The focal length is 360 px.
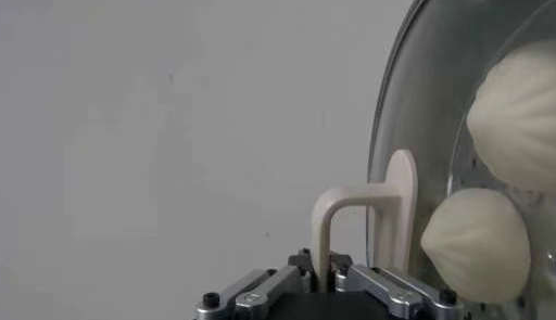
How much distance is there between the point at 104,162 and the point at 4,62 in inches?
7.79

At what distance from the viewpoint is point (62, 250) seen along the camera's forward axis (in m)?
0.541

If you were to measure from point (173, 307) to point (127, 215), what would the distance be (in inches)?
6.02

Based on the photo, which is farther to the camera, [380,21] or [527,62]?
[380,21]

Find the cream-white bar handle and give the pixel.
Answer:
(359,194)

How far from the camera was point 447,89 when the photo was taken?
25.1cm

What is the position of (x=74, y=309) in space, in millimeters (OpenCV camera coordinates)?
(-305, 225, 542)

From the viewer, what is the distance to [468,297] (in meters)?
0.221

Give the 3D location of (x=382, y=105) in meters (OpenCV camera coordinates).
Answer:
(0.082, -0.042, 0.277)

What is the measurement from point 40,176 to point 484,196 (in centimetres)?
57.5

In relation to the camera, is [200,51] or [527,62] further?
[200,51]

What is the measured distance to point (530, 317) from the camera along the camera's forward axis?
20.0 cm

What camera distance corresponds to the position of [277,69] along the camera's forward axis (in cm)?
51.5

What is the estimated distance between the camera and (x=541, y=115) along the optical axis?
0.507 ft

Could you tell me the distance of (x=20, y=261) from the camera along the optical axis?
0.545 metres

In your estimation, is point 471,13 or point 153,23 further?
point 153,23

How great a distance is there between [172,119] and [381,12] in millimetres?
336

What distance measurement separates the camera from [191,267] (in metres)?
0.530

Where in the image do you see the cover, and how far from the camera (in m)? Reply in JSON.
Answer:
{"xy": [443, 102], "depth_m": 0.258}
